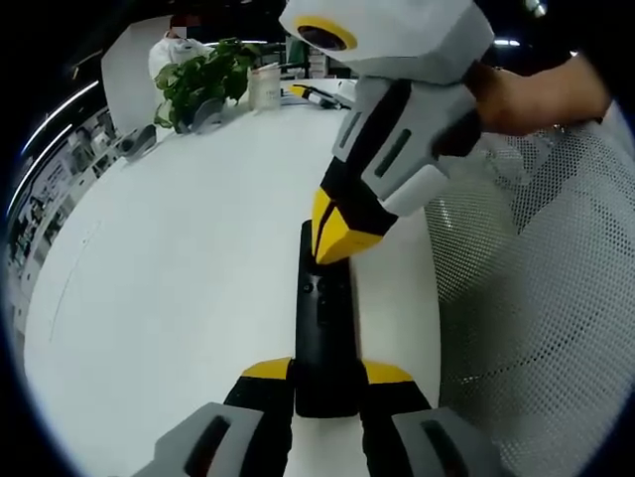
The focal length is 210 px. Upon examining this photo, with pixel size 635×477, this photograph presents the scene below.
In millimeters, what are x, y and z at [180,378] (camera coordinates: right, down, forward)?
(-115, 97, 111)

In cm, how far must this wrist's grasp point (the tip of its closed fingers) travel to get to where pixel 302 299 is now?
3.1

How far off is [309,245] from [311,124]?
1.023ft

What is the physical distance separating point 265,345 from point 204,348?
5.1cm

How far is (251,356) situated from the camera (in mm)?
128

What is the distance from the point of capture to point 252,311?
148mm

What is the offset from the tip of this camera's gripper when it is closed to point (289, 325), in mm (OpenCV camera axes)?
(-25, 1, 19)

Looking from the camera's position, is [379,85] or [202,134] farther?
[202,134]

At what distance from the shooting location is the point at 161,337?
12.9cm

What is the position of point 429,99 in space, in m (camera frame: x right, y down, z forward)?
(0.039, -0.060, 0.058)

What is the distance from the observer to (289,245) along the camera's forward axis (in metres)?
0.184

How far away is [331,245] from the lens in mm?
120

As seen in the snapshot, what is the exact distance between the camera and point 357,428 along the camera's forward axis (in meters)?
0.097

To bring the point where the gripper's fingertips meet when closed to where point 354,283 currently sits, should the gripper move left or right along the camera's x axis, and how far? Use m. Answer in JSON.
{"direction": "right", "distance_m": 0.023}

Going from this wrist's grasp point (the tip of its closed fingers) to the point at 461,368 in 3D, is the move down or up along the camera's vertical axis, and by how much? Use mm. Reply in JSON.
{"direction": "down", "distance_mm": 37}

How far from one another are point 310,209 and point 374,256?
0.083 m

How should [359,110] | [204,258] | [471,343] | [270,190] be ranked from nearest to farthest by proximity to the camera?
[359,110] → [471,343] → [204,258] → [270,190]

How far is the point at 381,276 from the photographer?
16.3 cm

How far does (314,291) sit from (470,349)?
13.3 cm

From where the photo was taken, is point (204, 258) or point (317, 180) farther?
point (317, 180)

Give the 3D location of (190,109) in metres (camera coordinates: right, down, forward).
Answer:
(-0.369, -0.386, 0.373)

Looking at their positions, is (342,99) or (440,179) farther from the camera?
(342,99)

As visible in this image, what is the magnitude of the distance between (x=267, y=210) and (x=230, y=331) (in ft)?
0.418

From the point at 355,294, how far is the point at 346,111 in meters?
0.446

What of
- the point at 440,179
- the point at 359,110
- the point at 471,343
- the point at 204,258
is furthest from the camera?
the point at 204,258

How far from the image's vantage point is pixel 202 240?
189 mm

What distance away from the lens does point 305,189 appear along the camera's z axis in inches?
9.08
